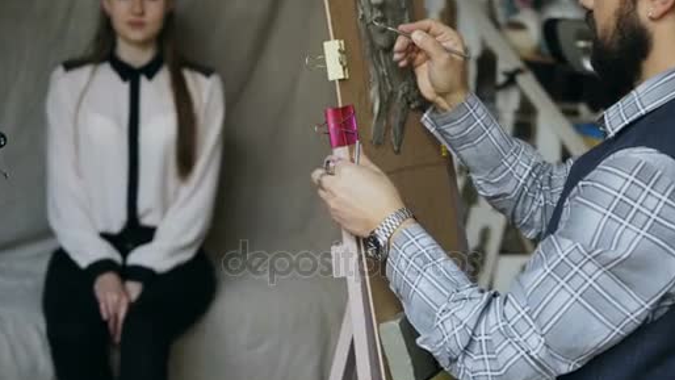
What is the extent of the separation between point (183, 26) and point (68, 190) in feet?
1.75

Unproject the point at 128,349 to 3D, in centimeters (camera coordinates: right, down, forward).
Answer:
(-42, 32, 189)

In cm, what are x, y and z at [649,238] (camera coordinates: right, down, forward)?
(31, 5, 93)

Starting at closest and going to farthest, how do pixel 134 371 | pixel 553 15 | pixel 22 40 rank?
pixel 134 371 → pixel 22 40 → pixel 553 15

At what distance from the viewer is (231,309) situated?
208 centimetres

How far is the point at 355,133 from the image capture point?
47.3 inches

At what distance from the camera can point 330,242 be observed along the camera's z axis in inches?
95.1

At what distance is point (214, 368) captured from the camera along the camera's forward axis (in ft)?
6.69

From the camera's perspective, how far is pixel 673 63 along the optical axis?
1018mm

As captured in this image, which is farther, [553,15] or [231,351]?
[553,15]

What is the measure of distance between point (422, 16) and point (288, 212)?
102 cm

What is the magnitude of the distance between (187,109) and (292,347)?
1.89ft

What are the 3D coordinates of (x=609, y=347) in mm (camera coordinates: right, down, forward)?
(288, 166, 989)

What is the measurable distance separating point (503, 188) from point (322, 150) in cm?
111

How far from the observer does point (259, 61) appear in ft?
7.84

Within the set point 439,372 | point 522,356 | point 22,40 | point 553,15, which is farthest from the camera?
point 553,15

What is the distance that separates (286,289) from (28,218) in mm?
646

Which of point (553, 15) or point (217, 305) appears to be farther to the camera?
point (553, 15)

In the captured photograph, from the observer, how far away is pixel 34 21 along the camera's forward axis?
222cm

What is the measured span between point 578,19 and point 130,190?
1238 millimetres

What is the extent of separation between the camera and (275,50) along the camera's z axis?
239 cm

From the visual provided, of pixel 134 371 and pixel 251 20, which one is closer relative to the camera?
pixel 134 371

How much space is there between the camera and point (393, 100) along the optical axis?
1.33m
